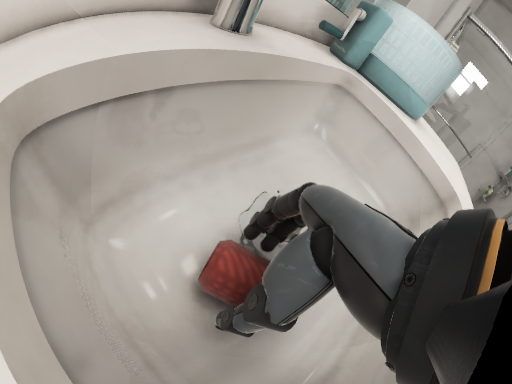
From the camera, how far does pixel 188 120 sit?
187 millimetres

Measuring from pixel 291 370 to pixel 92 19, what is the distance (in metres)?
0.413

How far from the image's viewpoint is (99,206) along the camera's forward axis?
16.5cm

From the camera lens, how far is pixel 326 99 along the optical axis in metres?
0.350

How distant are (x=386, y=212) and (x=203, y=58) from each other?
0.398 m

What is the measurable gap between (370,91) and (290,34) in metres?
0.180

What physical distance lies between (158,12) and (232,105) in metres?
0.154

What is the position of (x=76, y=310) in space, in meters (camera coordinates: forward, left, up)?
(0.080, 0.109, -0.072)

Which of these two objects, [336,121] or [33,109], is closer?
[33,109]

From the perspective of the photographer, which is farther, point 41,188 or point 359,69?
point 359,69

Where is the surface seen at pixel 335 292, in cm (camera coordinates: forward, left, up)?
(23.7, -10.3, -13.0)

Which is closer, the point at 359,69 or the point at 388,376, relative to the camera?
the point at 388,376

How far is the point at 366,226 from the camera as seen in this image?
0.225ft

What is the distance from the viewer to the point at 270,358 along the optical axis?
0.166 metres

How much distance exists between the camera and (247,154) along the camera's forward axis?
0.971 ft

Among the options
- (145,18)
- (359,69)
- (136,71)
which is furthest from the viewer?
(359,69)

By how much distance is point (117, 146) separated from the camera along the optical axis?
14.7 cm

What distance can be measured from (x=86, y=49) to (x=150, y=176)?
141mm

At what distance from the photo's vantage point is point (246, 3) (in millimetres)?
155

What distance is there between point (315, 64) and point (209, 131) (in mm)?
166

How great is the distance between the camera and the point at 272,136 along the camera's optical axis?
0.325 m

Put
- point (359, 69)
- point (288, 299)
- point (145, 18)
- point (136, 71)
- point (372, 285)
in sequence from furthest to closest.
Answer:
1. point (359, 69)
2. point (145, 18)
3. point (136, 71)
4. point (288, 299)
5. point (372, 285)

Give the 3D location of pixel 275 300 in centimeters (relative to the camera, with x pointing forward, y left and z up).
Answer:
(8.6, -0.9, -4.9)
